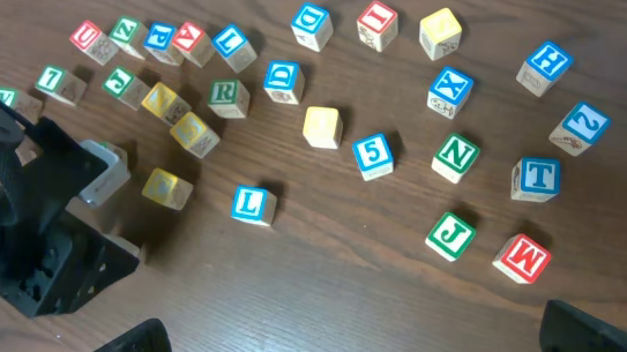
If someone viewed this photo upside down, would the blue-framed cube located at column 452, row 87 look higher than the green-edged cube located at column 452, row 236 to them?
No

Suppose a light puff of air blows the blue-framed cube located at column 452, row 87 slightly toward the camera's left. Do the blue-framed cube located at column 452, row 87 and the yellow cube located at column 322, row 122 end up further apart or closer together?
Closer together

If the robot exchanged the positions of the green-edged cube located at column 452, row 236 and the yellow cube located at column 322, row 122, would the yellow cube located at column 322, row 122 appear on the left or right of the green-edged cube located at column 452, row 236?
Right

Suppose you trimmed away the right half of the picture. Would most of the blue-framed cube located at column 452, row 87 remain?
No

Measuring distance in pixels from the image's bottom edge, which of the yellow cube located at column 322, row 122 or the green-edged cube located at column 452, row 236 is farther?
The yellow cube

